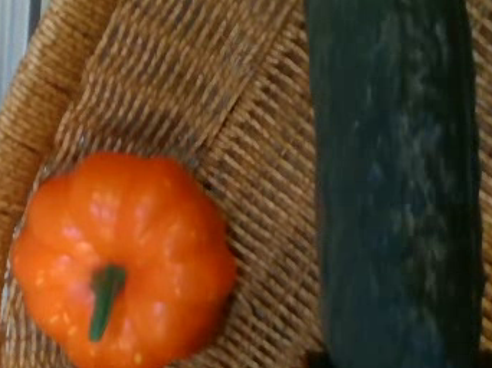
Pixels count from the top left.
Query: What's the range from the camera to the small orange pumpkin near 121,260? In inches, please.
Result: 11.5 in or so.
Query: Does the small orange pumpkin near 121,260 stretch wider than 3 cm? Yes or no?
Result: yes
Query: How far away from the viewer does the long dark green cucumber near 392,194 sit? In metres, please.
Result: The camera is 0.156 m from the long dark green cucumber near 392,194.
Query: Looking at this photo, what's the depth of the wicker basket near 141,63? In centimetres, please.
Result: Its depth is about 31.3 cm.
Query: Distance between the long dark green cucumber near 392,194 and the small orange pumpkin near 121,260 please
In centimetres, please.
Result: It comes to 15.3 cm.
